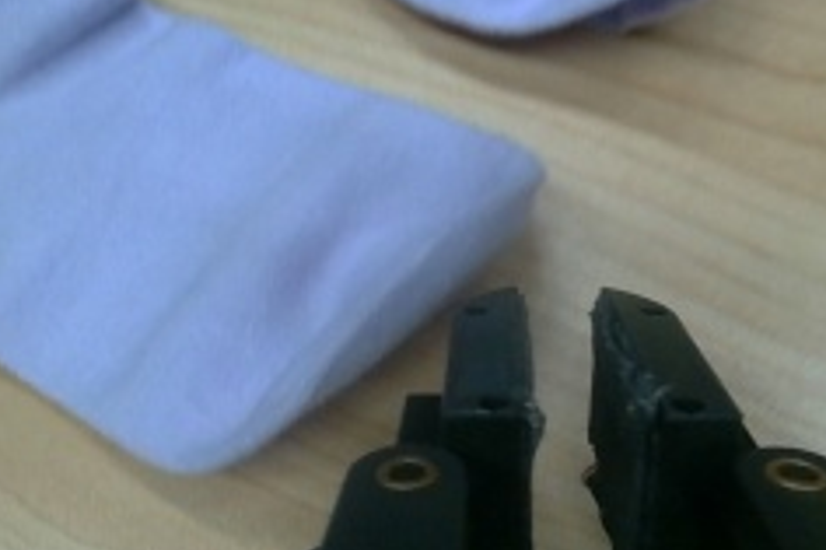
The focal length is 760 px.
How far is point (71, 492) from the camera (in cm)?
13.1
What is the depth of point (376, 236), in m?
0.142
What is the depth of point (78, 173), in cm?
15.4
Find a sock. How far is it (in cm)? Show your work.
Location: (180, 222)
Edge pixels: (20, 377), (208, 24)
Size in the image = √((208 − 20)² + (377 − 24)²) = 400 px
True size ≈ 8.3 cm
Depth = focal length × true size ÷ size in the image = 760 × 8.3 ÷ 400 = 15.8 cm
